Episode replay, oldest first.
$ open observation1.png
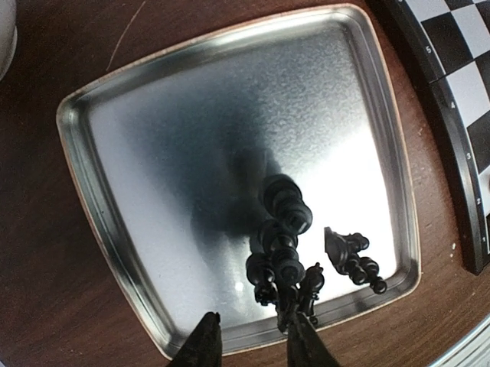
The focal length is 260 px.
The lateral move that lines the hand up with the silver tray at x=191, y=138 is 31 mm left.
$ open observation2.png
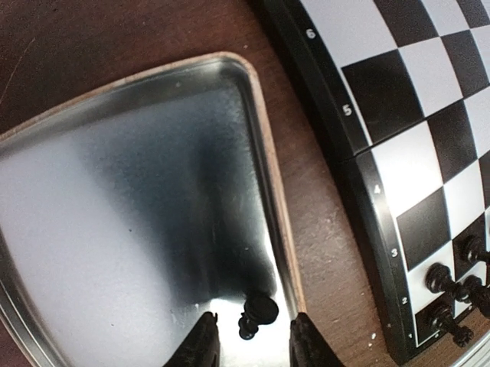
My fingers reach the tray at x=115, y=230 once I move 60 mm left, 30 mm up and 21 mm forward.
